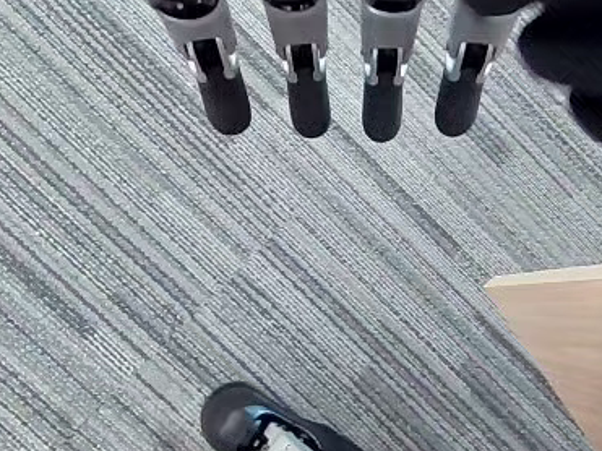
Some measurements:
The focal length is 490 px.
Pixel <200, 60> sits 14.4 cm from the camera.
From the lens, pixel <145, 125> is about 49.3 cm away.
Pixel <422, 57> lies at a distance from pixel <257, 154> of about 21.6 cm.
In this image, the depth of pixel <382, 292> is roughly 48.8 cm.
As the crow flies, pixel <145, 125> to pixel <200, 60> is 37.2 cm.
